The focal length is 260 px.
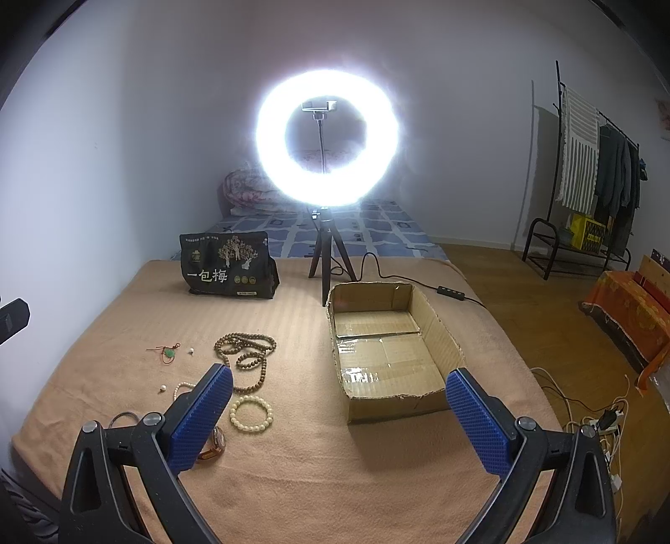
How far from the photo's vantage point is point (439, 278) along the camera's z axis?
66.0 centimetres

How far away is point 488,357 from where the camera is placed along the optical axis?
398 millimetres

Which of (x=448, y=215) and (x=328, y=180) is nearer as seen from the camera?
(x=328, y=180)

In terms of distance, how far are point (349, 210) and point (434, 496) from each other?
51.24 inches

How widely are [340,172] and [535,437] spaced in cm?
49.6

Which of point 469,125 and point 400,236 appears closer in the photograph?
point 400,236

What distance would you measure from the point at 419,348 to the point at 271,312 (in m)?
0.296

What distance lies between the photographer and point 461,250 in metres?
1.769

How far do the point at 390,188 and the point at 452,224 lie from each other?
22.41 inches

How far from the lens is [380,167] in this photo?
0.437 meters

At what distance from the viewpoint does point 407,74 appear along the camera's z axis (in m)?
1.221

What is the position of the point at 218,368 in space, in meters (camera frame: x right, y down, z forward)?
(-0.050, 0.033, 0.096)

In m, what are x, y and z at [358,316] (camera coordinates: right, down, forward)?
(0.041, 0.049, 0.494)

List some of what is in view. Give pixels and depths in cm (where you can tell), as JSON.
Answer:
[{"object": "cream bracelet", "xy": [250, 414]}, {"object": "empty cardboard box", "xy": [390, 347], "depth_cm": 42.0}]

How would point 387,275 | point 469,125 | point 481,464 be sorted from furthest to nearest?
point 469,125 → point 387,275 → point 481,464

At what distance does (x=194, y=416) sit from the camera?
7.1 centimetres

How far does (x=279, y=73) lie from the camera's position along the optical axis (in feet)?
3.807

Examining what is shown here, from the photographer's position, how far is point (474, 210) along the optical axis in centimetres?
172.7
